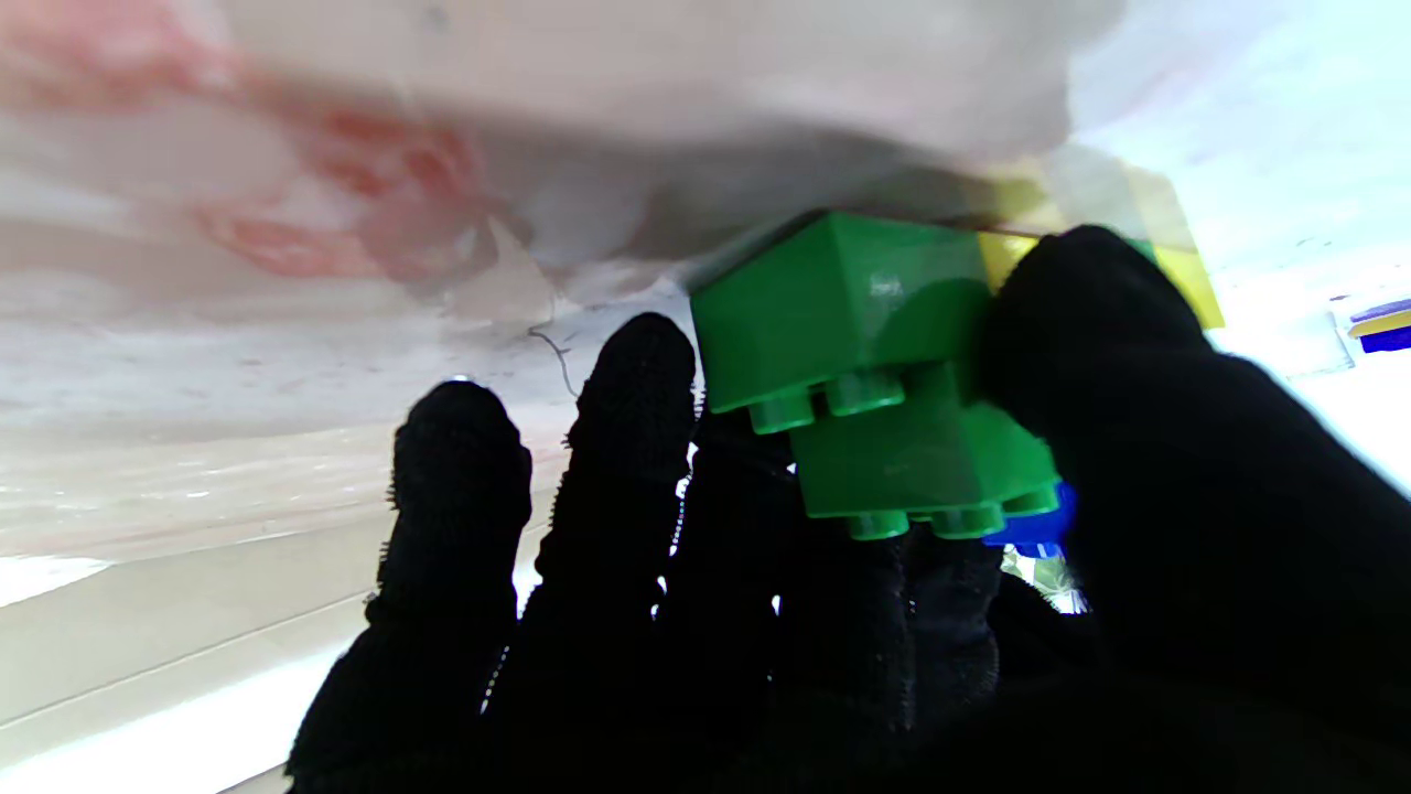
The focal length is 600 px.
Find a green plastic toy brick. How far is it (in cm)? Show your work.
Location: (835, 326)
Edge pixels: (810, 223), (908, 519)
Size in pixels = √((908 - 810)² + (519 - 223)²) = 312 px
Physical size ≈ 4.1 cm
Depth = focal length × physical size / size in pixels = 600 × 4.1 / 312 = 7.9 cm
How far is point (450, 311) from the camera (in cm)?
8.3
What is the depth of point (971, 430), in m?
0.076
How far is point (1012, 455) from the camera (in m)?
0.080
